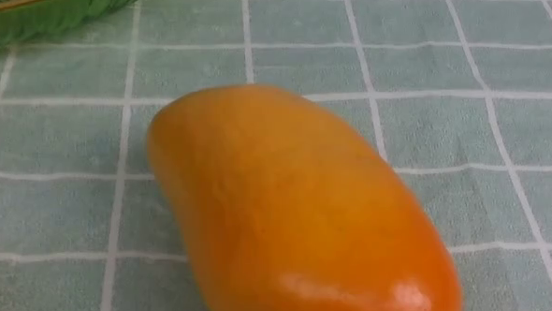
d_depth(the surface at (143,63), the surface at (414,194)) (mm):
52
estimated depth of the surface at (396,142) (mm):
321
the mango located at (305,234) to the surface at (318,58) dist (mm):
165
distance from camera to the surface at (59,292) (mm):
263
